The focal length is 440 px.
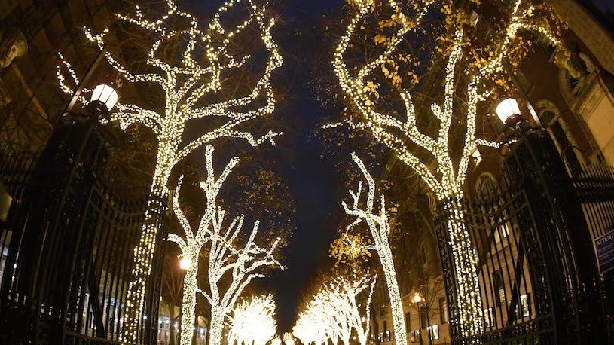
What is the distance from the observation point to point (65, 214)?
583 centimetres

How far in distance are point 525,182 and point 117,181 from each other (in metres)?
14.6

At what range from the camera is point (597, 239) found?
18.9ft

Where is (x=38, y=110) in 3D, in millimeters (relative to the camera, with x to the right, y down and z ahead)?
(-11056, -2562, 17884)

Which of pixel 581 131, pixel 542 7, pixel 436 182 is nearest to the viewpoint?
pixel 436 182

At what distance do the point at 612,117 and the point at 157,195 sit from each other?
582 inches

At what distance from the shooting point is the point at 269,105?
14.1 meters

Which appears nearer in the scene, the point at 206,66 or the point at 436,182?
the point at 436,182

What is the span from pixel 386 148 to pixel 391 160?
8936 mm

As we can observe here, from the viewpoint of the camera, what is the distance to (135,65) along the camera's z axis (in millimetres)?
18230

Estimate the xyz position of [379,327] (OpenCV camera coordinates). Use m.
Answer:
(10.42, 22.35, 63.58)

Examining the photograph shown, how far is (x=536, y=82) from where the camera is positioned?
65.6 feet

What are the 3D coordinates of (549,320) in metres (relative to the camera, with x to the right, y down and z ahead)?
(3.32, 2.03, 6.08)

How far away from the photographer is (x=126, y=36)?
16.8 m

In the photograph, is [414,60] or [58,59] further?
[58,59]

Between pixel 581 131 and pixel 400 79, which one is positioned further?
pixel 581 131

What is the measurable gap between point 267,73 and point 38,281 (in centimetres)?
942

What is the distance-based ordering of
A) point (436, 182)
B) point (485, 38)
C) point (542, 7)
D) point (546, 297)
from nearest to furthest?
1. point (546, 297)
2. point (436, 182)
3. point (542, 7)
4. point (485, 38)

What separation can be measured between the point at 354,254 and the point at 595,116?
34.9ft

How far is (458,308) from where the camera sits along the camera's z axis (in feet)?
29.1

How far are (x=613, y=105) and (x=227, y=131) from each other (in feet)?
41.4

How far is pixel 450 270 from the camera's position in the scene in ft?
30.6

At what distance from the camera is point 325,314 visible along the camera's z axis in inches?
1881
